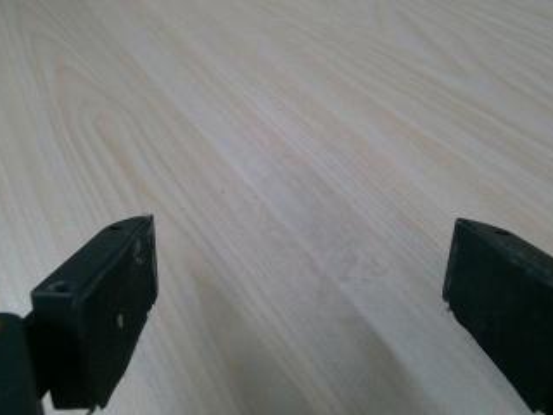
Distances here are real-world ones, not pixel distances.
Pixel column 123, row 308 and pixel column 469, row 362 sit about 10.9 cm from each other.
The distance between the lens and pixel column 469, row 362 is 12.4 cm.
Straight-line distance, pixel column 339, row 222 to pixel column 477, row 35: 15.1 cm.
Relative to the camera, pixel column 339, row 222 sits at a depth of 15.2 cm.
